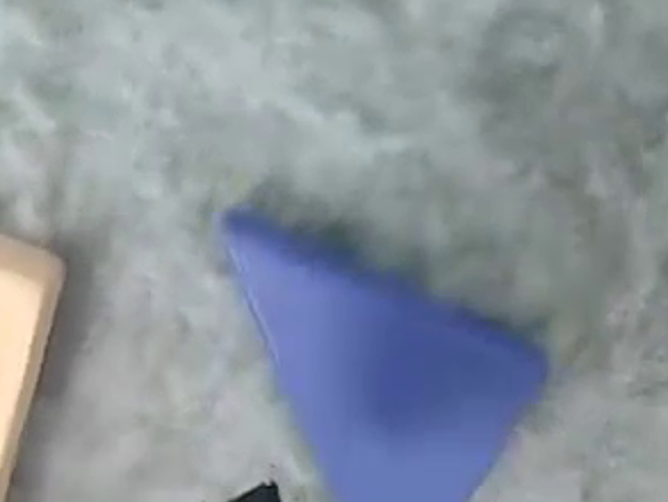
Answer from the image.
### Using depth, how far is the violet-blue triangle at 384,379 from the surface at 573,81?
4.5 centimeters

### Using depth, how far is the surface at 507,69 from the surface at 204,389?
6.0 centimeters

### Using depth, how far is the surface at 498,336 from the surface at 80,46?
6.3 centimeters

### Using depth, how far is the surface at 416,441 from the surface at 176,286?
3.9 centimeters

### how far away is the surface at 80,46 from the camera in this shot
12.8 centimeters

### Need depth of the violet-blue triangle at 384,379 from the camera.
13.5 centimeters

